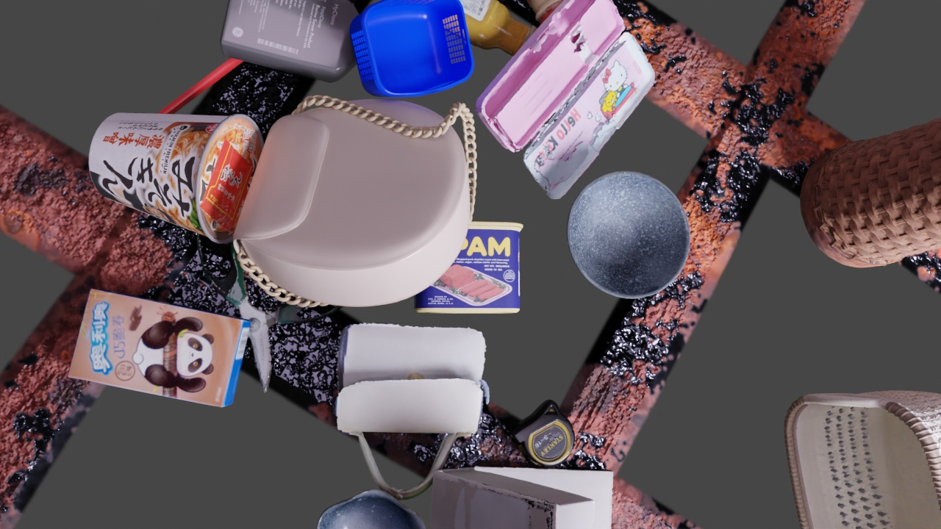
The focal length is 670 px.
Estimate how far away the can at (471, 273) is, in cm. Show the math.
Edges: (415, 296), (520, 296)
Real span ≈ 11.1 cm
Apparent span = 520 - 415 = 105 px
Distance from the camera = focal length · real span / apparent span = 670 · 11.1 / 105 = 70.8 cm
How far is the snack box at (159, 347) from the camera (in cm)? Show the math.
Edges: (78, 331), (241, 365)
Real span ≈ 16.2 cm
Apparent span = √((241 - 78)² + (365 - 331)²) = 167 px
Distance from the camera = focal length · real span / apparent span = 670 · 16.2 / 167 = 65.0 cm
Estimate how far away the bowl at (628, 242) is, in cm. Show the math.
Edges: (628, 171), (628, 298)
Real span ≈ 14.0 cm
Apparent span = 298 - 171 = 127 px
Distance from the camera = focal length · real span / apparent span = 670 · 14.0 / 127 = 73.9 cm
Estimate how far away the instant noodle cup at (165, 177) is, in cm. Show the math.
Edges: (87, 160), (258, 160)
Real span ≈ 16.3 cm
Apparent span = 258 - 87 = 171 px
Distance from the camera = focal length · real span / apparent span = 670 · 16.3 / 171 = 63.9 cm
